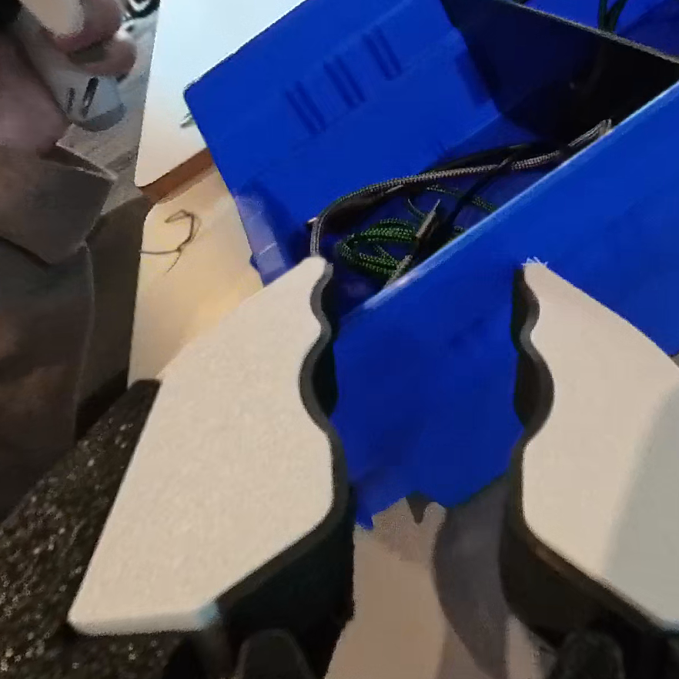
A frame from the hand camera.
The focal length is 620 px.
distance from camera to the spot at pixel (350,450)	0.16 m
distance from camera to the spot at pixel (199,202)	0.47 m
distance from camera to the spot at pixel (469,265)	0.14 m
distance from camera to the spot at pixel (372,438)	0.16 m
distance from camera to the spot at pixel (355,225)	0.33 m
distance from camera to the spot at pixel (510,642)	0.18 m
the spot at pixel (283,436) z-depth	0.09 m
